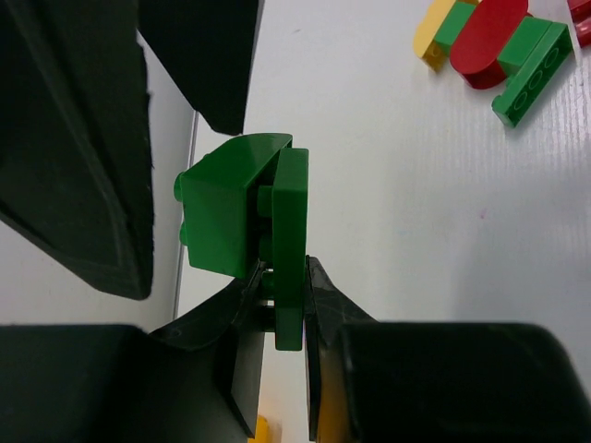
For pixel (78, 340) and pixel (572, 151), whose distance to the camera is larger?
(a) pixel (572, 151) (b) pixel (78, 340)
=> (a)
Which is nearer to the camera, would you say: pixel (86, 260) or pixel (329, 149)?
(a) pixel (329, 149) (b) pixel (86, 260)
=> (b)
Please tell me whether pixel (402, 182) or pixel (34, 76) is farther from the camera.
(a) pixel (34, 76) (b) pixel (402, 182)
=> (b)
the depth at pixel (520, 99)?
(a) 6.9 inches (b) 9.8 inches
=> (b)
